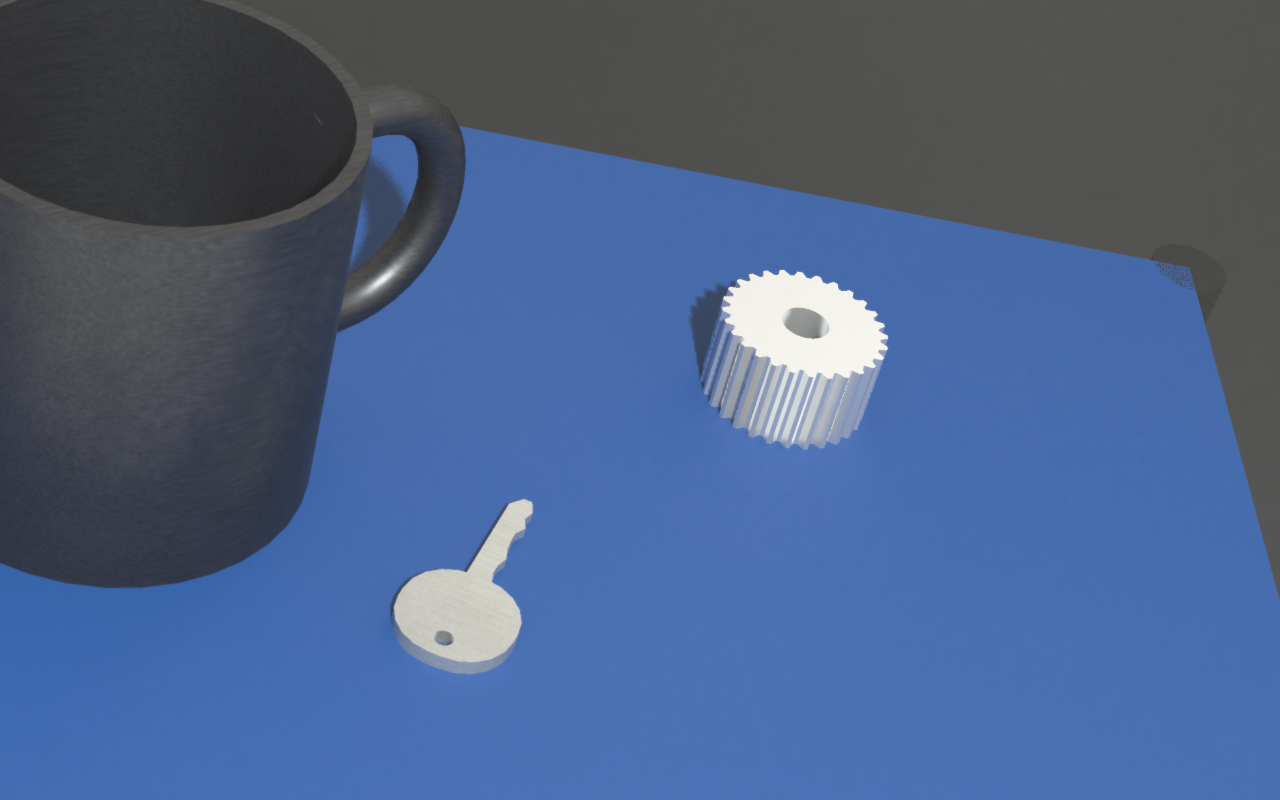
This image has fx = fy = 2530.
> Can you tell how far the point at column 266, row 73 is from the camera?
19.5 in.
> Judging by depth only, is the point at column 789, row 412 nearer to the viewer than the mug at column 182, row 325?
No.
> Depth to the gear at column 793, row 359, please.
21.7 in.
